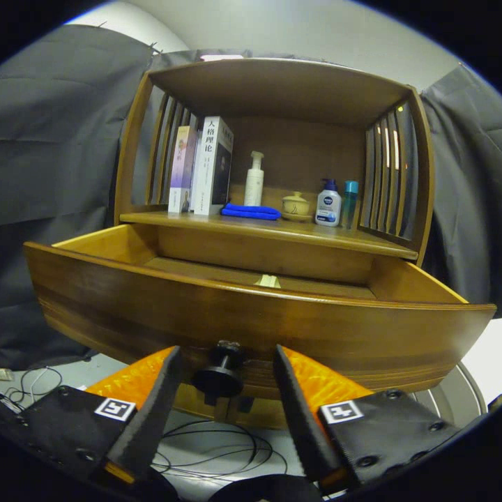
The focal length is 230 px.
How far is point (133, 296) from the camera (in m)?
0.158
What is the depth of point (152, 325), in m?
0.163
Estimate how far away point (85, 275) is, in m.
0.166
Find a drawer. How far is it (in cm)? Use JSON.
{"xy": [145, 288], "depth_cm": 15.3}
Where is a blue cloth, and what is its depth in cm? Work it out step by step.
Pixel: (247, 211)
Edge pixels: (222, 208), (279, 214)
Size in the image = sqrt((279 - 222)**2 + (214 - 208)**2) = 57 px
Real size ~ 13.2 cm
Depth = focal length * real size / size in the image = 230 * 13.2 / 57 = 53.3 cm
